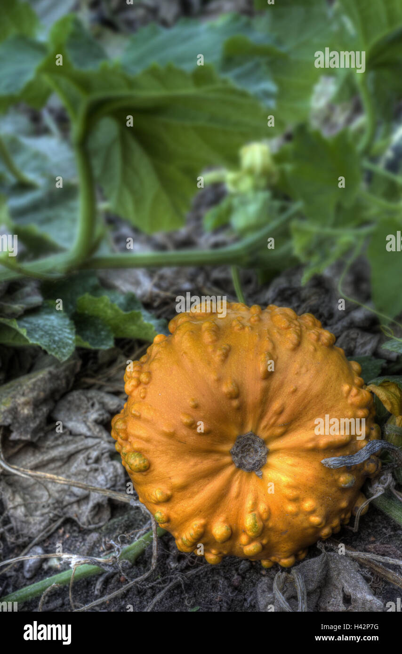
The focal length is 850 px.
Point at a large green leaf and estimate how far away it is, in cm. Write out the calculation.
Location: (169, 142)
Edges: (109, 201), (231, 84)
Apparent size = √((231 − 109)² + (201 − 84)²) = 169 px
Physical size ≈ 12.0 cm
Depth = focal length × physical size / apparent size = 850 × 12.0 / 169 = 60.4 cm
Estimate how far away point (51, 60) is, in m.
0.502
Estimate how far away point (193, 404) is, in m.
0.587
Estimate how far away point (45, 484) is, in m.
0.684
